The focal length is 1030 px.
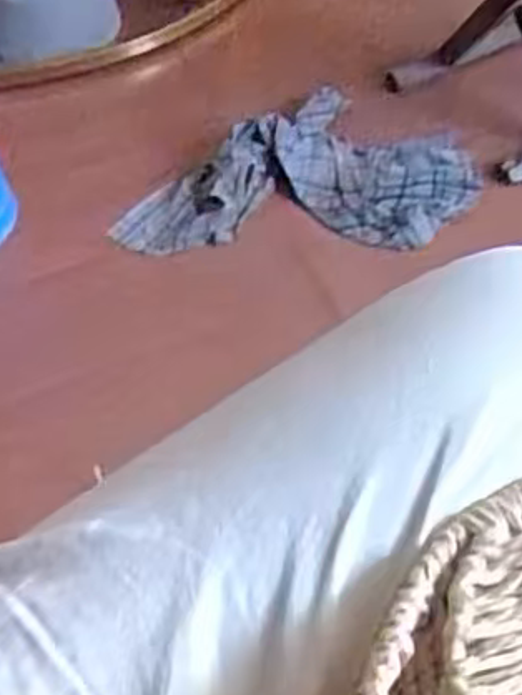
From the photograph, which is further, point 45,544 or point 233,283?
point 233,283

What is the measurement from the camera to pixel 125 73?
54.62 inches

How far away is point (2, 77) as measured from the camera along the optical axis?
54.05 inches

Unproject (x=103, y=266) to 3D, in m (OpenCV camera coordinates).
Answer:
(-0.167, -0.087, 1.118)

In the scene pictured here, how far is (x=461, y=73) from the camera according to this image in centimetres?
123.4

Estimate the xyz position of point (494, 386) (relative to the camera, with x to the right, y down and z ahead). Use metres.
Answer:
(0.074, 0.013, 0.326)

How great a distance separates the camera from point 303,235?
108.4 cm

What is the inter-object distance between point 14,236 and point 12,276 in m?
0.046

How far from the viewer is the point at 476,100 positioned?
121.5cm

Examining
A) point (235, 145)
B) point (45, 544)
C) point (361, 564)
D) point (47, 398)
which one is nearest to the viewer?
point (361, 564)

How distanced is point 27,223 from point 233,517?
0.889m

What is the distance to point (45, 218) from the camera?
3.788ft

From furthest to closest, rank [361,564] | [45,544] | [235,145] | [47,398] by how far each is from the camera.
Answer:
[235,145], [47,398], [45,544], [361,564]

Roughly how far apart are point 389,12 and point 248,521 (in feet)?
3.611

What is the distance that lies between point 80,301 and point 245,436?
0.784m

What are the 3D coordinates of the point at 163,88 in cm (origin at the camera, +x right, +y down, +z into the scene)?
(-13.1, -34.9, 138.9)

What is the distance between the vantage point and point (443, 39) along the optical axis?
124.6 centimetres

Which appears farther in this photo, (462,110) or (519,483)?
(462,110)

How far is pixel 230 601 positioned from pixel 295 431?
56 millimetres

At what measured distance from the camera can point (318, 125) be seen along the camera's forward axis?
1179mm

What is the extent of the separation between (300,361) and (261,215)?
77.0 centimetres

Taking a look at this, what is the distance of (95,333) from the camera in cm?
106.5

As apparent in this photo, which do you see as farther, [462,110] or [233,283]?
[462,110]
